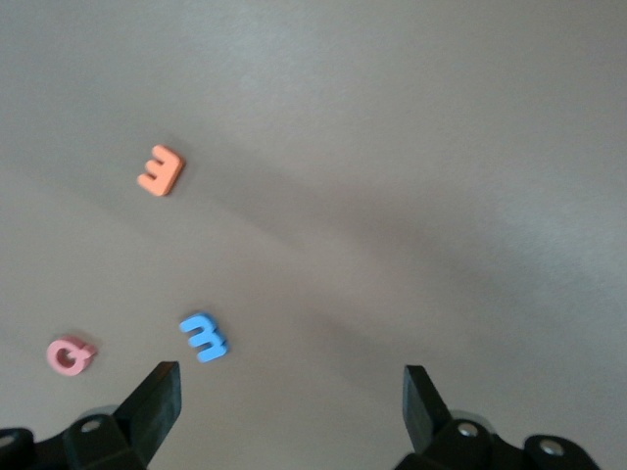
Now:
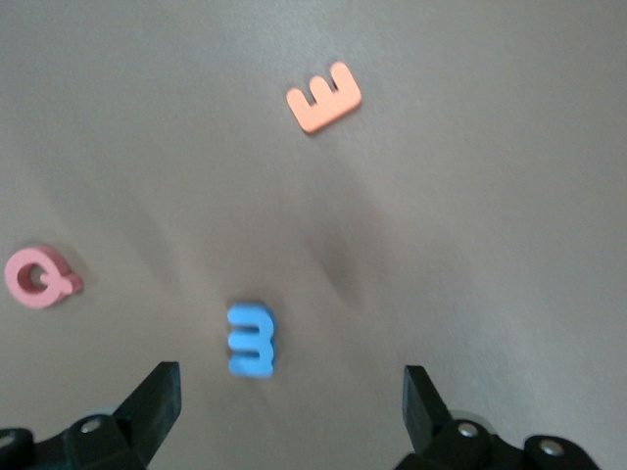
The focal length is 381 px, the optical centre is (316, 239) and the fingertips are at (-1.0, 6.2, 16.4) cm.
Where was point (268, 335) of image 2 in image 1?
[210, 328]
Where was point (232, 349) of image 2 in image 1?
[194, 348]
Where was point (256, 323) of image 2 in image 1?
[200, 325]
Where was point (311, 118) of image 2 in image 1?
[159, 187]
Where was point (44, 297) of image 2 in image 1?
[77, 365]
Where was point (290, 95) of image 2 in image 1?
[139, 180]
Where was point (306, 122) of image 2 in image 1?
[158, 190]
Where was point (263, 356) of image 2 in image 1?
[215, 344]
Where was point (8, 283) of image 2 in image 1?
[52, 365]
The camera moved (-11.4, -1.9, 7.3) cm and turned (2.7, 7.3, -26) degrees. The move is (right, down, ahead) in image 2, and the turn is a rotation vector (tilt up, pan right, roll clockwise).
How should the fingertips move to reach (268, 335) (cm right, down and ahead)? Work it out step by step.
Same point in image 1: (210, 328)
Lens distortion: small
With the camera's turn undone = (210, 328) rotated by (-2.7, -7.3, 26) degrees = (121, 281)
Parallax in x = 121 - 268 = -147 px
Pixels from centre = 121 - 316 = -195 px
Depth = (focal length * move right - pixels from centre * move ahead) / parallax = (381 * (-11.4) - (-195) * 7.3) / (-147) = (-4343.4 - (-1423.5)) / (-147) = -2919.9 / (-147) = 19.9 cm
Right of the camera = (x - centre x) * depth / focal length = (268 - 316) * 19.9 / 381 = -2.5 cm
Down from the camera = (y - centre y) * depth / focal length = (335 - 239) * 19.9 / 381 = 5.0 cm
From the fingertips = (right, down, depth) - fingertips = (-2.5, 5.0, 19.9) - (-1.0, 6.2, 16.4) = (-1.5, -1.2, 3.5) cm
If I closed now, would that point be between the fingertips? no
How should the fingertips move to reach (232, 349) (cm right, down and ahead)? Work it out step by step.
Same point in image 1: (194, 348)
Lens distortion: small
With the camera's turn undone = (194, 348) rotated by (-2.7, -7.3, 26) degrees = (95, 293)
Parallax in x = 95 - 232 = -137 px
Pixels from centre = 95 - 316 = -221 px
Depth = (focal length * move right - pixels from centre * move ahead) / parallax = (381 * (-11.4) - (-221) * 7.3) / (-137) = (-4343.4 - (-1613.3)) / (-137) = -2730.1 / (-137) = 19.9 cm
Right of the camera = (x - centre x) * depth / focal length = (232 - 316) * 19.9 / 381 = -4.4 cm
Down from the camera = (y - centre y) * depth / focal length = (349 - 239) * 19.9 / 381 = 5.7 cm
From the fingertips = (right, down, depth) - fingertips = (-4.4, 5.7, 19.9) - (-1.0, 6.2, 16.4) = (-3.4, -0.5, 3.5) cm
If I closed now, would that point be between the fingertips? no
